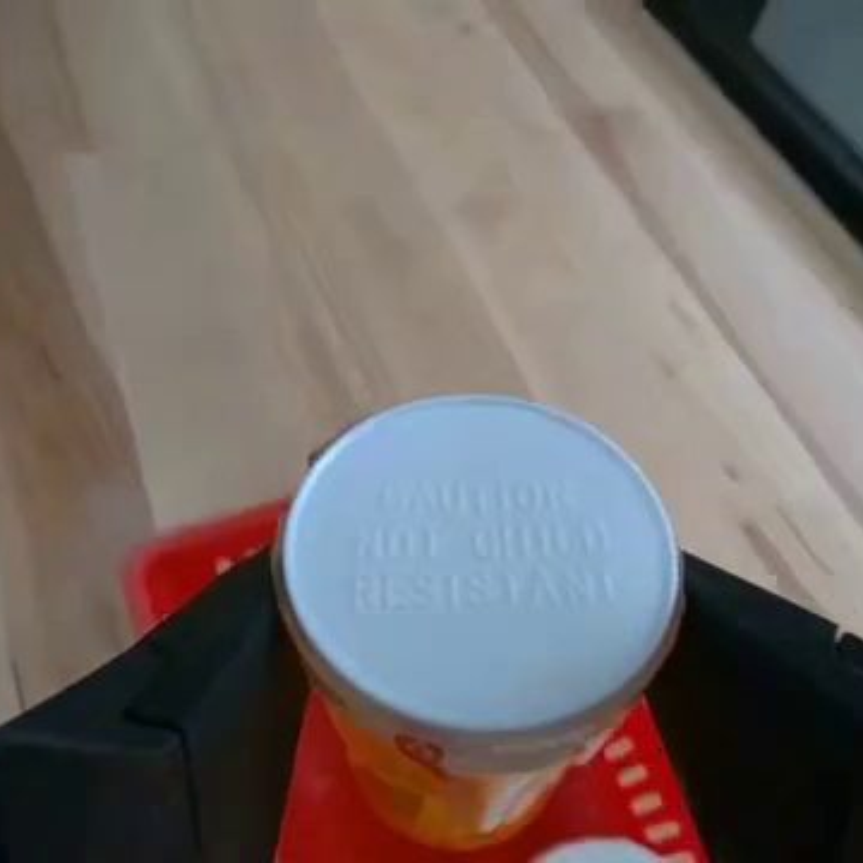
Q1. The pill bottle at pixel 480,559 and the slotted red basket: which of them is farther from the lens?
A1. The slotted red basket, I'd say.

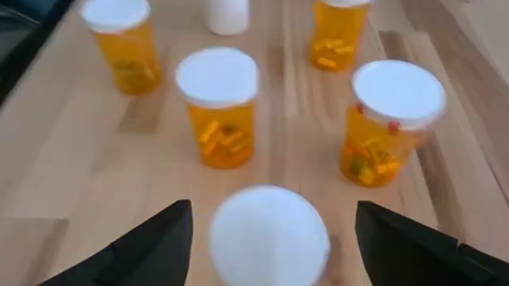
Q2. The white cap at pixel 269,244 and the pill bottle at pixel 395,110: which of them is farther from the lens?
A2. The pill bottle, I'd say.

